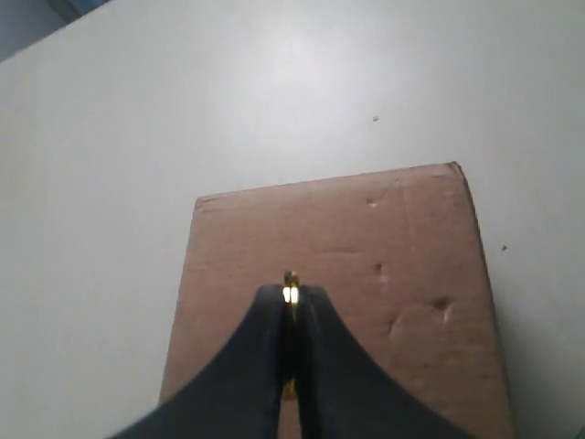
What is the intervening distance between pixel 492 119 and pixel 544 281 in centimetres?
12.3

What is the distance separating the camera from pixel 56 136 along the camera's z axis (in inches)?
19.65

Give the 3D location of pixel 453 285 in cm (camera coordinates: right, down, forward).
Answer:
(6.2, 3.3, 17.1)

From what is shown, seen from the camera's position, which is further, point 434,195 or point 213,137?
point 213,137

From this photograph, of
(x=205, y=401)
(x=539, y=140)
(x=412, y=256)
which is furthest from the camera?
(x=539, y=140)

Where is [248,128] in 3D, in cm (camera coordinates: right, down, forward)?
(-3.9, -6.4, 40.7)

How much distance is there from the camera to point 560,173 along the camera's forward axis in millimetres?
290

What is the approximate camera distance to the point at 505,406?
14.7 centimetres

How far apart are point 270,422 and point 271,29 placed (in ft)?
1.499

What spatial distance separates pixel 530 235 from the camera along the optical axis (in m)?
0.277

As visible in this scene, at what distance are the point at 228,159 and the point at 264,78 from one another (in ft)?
0.313

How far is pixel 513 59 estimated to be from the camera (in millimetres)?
347

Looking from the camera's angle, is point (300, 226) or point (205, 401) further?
point (300, 226)

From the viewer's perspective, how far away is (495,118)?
326 mm

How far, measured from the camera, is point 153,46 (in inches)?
20.79

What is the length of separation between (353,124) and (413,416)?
1.046ft

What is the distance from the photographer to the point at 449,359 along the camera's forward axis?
0.158 m
